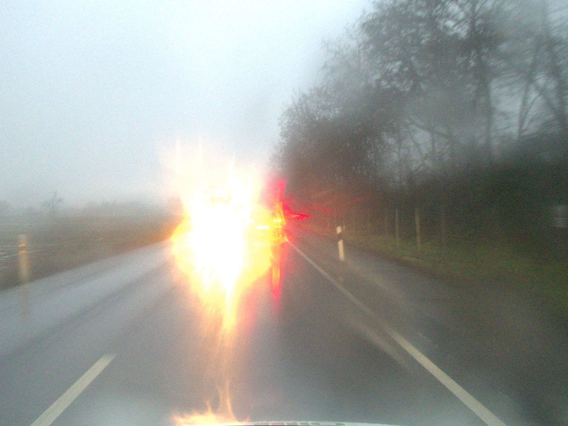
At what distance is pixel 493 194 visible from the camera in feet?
59.3

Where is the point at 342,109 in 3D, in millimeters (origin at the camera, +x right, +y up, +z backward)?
(2256, 3797, -22210)

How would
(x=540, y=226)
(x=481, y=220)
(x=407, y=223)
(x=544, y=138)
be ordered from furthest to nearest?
(x=407, y=223) > (x=481, y=220) > (x=544, y=138) > (x=540, y=226)

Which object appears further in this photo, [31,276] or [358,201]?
[358,201]

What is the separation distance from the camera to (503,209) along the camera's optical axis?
58.0 ft

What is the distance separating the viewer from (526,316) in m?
9.88

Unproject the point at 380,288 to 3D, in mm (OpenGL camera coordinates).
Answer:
(2035, -1516, -12117)

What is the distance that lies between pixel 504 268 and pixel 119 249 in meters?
17.8

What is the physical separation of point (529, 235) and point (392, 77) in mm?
9158

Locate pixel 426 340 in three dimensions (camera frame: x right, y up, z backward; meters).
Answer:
(1.71, -1.46, -6.91)

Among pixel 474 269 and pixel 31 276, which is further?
pixel 474 269

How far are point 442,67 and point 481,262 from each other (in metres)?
5.95

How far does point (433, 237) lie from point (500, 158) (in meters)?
6.50

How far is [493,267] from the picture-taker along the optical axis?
16.5 metres

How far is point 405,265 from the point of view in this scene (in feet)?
62.8

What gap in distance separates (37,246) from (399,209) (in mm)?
19647

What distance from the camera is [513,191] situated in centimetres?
1694

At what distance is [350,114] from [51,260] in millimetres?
11929

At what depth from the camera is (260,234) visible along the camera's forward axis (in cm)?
2272

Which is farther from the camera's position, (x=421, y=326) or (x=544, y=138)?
(x=544, y=138)

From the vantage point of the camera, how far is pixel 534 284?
12.5m

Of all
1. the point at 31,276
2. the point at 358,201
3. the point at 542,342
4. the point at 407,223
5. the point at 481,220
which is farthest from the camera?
the point at 358,201

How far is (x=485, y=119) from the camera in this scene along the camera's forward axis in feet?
85.0
